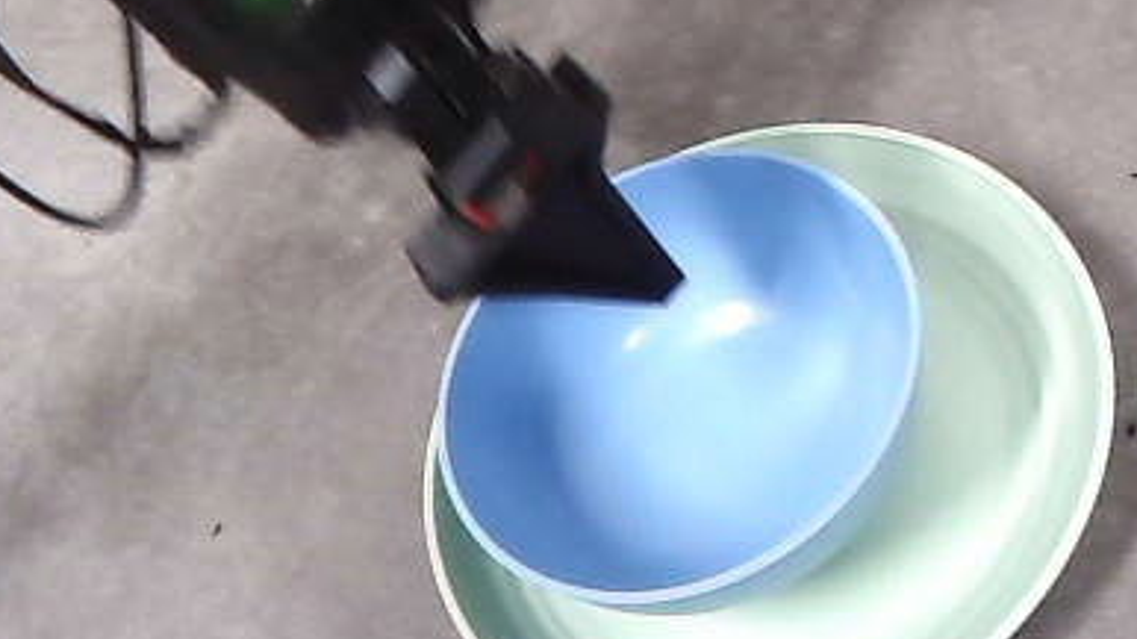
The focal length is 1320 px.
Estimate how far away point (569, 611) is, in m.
0.393
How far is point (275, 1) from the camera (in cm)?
28.6
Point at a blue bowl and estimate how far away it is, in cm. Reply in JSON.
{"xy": [676, 454], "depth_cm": 39.8}
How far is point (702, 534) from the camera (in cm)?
37.9
